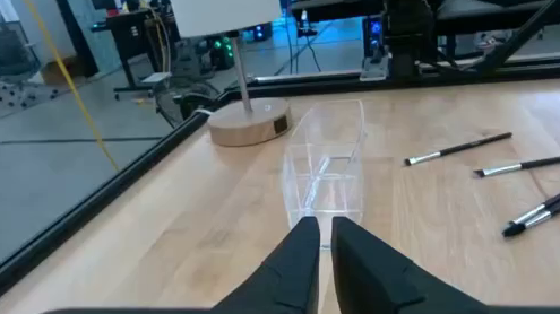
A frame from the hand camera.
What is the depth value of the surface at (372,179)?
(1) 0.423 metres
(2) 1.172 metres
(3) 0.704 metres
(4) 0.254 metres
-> 1
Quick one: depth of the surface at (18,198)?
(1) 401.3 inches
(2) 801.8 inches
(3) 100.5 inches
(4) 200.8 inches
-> 3
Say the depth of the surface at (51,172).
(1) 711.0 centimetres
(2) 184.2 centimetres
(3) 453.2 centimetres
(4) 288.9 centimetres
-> 4
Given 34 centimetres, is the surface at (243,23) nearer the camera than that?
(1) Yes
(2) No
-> 2
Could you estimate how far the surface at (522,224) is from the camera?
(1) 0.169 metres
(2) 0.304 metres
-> 2
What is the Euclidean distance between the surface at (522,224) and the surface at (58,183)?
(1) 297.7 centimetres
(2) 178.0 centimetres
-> 1
